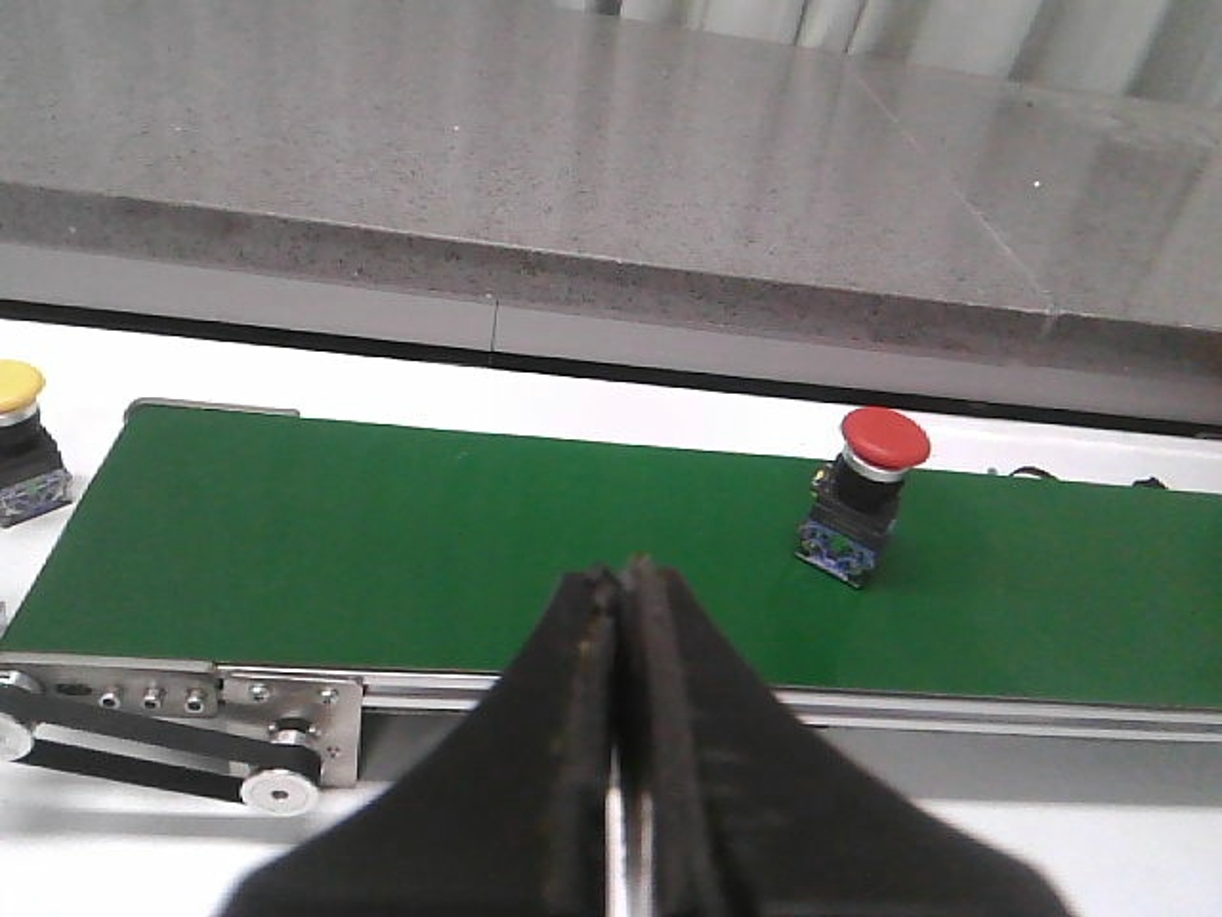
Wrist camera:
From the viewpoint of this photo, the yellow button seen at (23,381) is 44 cm away.
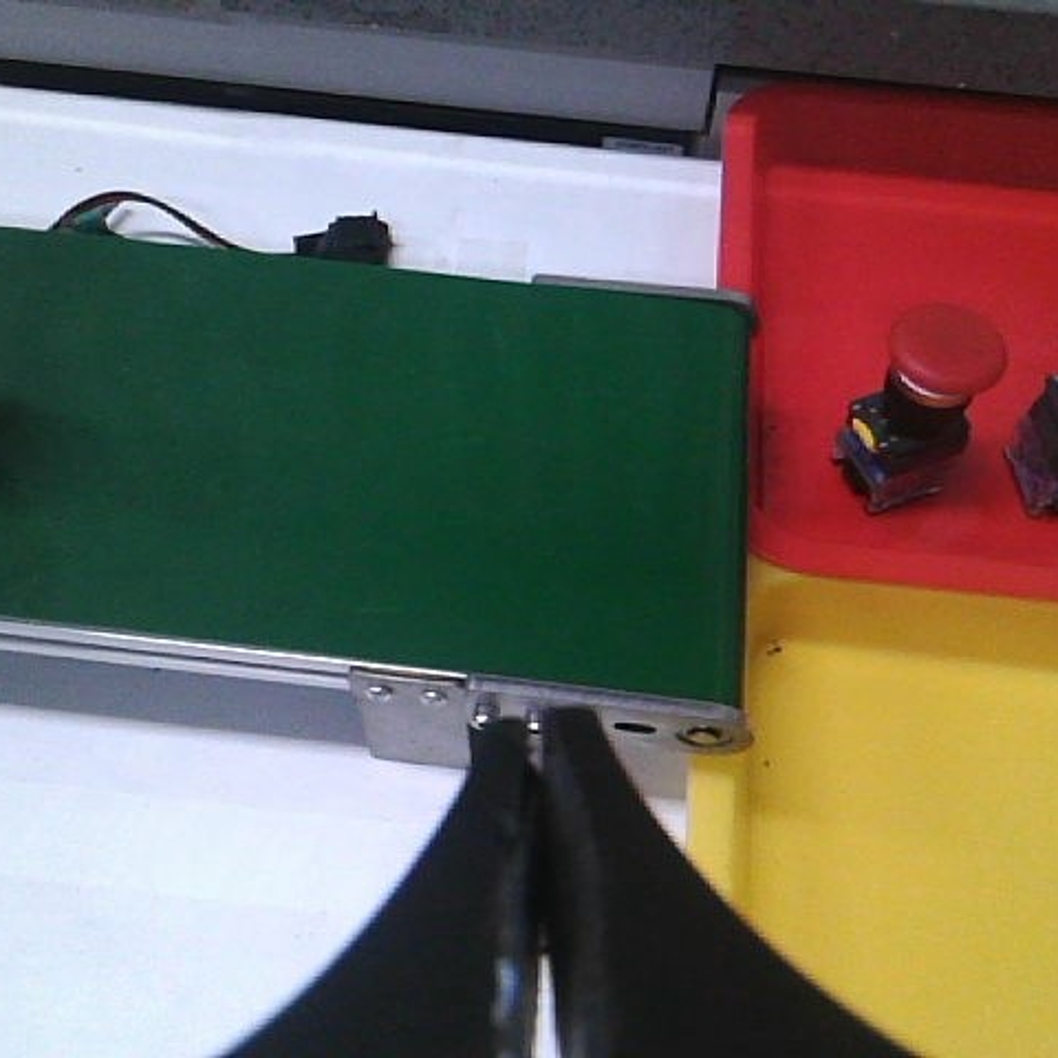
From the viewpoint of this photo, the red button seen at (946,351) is 35 cm away.
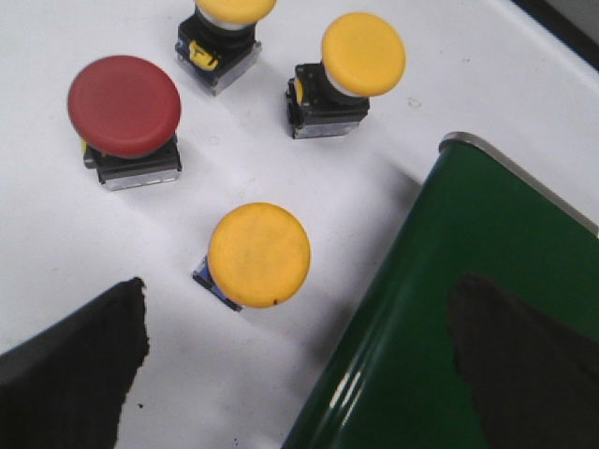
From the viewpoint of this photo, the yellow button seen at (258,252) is 17 cm away.
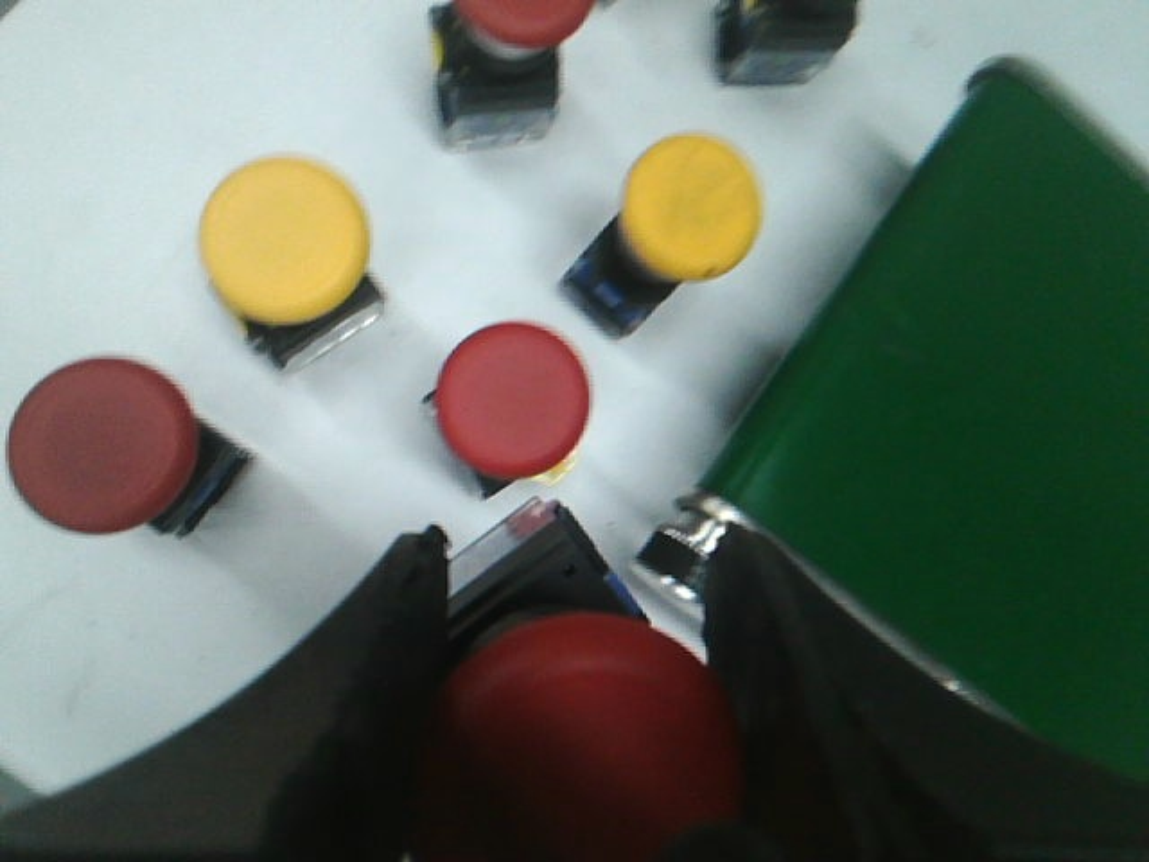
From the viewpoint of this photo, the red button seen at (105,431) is 19 cm away.
